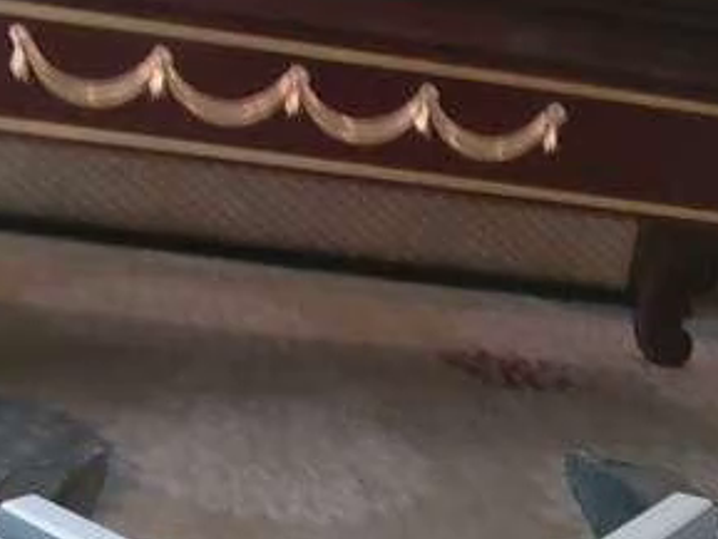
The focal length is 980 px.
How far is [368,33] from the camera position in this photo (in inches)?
30.80

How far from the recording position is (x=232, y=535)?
31.81 inches

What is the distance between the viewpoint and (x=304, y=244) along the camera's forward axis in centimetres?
199.8

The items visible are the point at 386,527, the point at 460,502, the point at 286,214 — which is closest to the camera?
the point at 386,527

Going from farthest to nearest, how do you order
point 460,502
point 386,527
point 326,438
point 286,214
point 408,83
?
point 286,214 > point 326,438 > point 460,502 > point 386,527 > point 408,83

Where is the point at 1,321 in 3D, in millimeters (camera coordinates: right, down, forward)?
(-492, 72, 1306)

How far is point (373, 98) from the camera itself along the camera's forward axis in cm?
79.7

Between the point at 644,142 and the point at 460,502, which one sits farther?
the point at 460,502

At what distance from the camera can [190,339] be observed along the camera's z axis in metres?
1.371

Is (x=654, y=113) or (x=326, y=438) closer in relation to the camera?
(x=654, y=113)

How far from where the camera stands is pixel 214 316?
4.997 ft

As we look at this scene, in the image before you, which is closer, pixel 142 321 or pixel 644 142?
pixel 644 142

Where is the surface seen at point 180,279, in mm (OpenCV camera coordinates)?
(-327, 18, 1757)

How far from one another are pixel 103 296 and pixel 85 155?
439 millimetres

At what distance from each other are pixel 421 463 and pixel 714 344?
3.481 ft

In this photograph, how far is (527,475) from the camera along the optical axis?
1.059 metres

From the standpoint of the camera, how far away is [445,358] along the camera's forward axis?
1.483 m

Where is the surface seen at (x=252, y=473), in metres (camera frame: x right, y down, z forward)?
(-0.105, 0.197, 0.944)

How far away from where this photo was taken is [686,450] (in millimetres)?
1226

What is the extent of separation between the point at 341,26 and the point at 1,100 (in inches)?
10.90

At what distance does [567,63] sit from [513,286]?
1324 mm

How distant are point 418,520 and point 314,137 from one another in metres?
0.366

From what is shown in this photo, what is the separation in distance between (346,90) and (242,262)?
124.4cm
